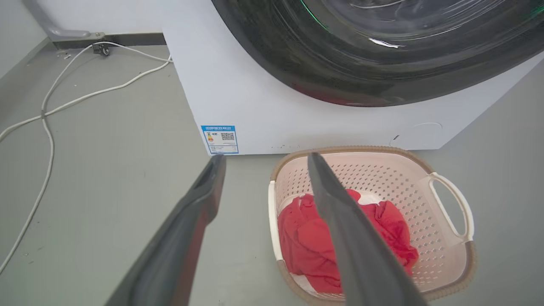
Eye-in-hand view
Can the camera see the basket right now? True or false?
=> True
